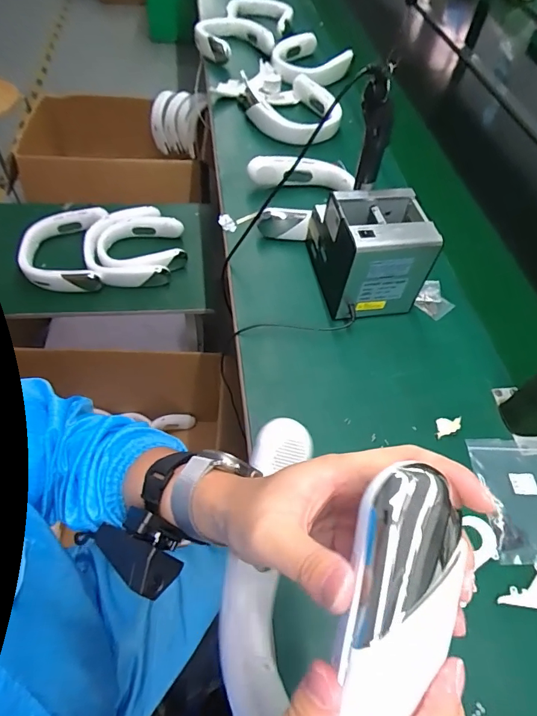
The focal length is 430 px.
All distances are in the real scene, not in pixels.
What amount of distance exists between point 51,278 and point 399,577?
978mm

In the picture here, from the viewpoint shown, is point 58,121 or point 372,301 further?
point 58,121

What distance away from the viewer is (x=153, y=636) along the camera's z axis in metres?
0.522

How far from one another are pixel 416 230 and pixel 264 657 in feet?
1.688

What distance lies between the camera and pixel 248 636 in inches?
13.22

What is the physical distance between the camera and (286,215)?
737mm

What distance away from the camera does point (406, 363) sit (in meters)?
0.643

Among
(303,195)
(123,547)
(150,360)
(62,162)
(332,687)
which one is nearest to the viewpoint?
(332,687)

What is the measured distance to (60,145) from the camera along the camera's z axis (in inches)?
70.87

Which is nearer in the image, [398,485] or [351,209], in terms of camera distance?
[398,485]

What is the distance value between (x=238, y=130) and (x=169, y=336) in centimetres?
61.9

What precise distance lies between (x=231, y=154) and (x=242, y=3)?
2.612 feet

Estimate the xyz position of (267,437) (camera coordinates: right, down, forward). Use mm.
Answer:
(-1, 72, 391)

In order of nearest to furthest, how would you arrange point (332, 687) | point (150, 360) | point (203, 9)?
1. point (332, 687)
2. point (150, 360)
3. point (203, 9)

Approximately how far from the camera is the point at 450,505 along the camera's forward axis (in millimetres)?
206

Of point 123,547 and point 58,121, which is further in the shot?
point 58,121

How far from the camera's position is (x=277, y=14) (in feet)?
4.294

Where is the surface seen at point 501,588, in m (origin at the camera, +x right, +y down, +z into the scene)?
(0.251, 0.248, 0.463)

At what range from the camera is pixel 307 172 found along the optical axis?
0.840m

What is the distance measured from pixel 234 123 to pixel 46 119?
3.718ft

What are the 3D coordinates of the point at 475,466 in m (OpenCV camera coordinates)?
(0.265, 0.139, 0.550)

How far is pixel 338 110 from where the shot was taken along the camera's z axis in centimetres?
95.9

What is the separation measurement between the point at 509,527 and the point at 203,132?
4.408 feet
